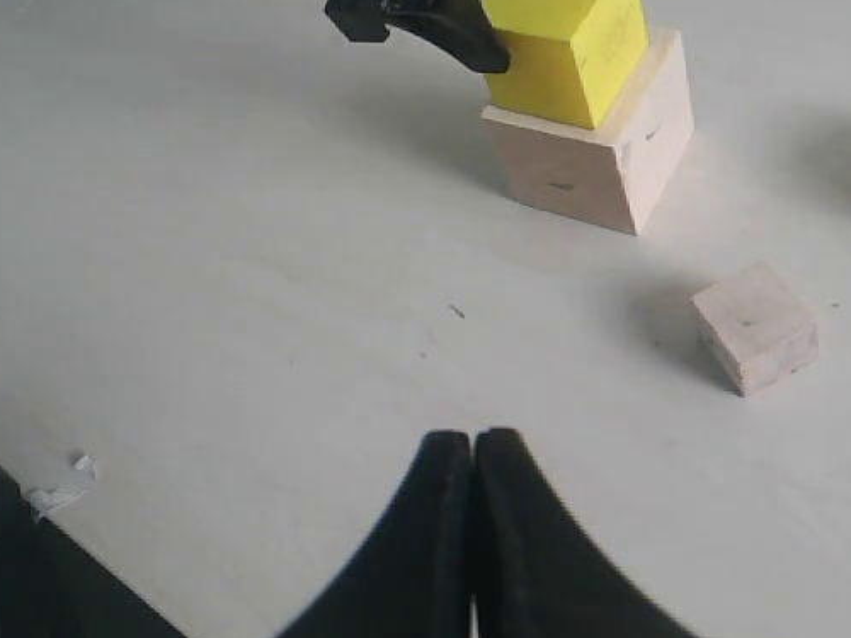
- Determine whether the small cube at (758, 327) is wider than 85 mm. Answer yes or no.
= no
